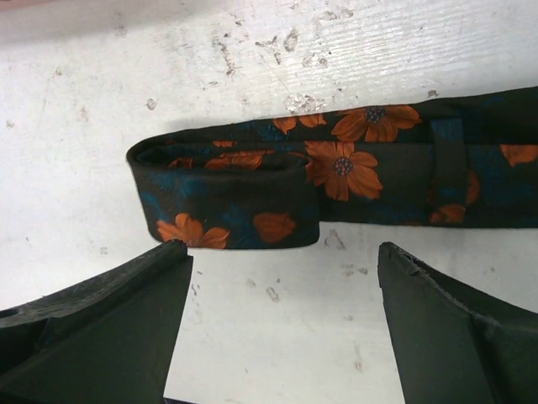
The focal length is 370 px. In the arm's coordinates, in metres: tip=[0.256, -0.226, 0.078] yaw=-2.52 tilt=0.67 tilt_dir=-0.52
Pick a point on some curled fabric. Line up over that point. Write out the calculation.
Curled fabric: at (527, 157)
Where the gripper would land: (306, 221)
Error right in the image ≈ 0.094 m
Error up in the image ≈ 0.035 m
Image right, in the arm's axes = (cos(yaw), sin(yaw)) = (cos(-2.52), sin(-2.52)) = (-0.813, -0.582)
Image up, in the arm's axes = (-sin(yaw), cos(yaw)) = (0.582, -0.813)
Move = error right × image right + error up × image up = 0.094 × (-0.813, -0.582) + 0.035 × (0.582, -0.813) = (-0.056, -0.083) m
Goal = tip + move = (0.256, -0.226) + (-0.056, -0.083) = (0.200, -0.309) m
Length of the move = √((-0.056)² + (-0.083)²) = 0.100 m
Lined up already (within 0.02 m)? 0.100 ≥ 0.02, so no
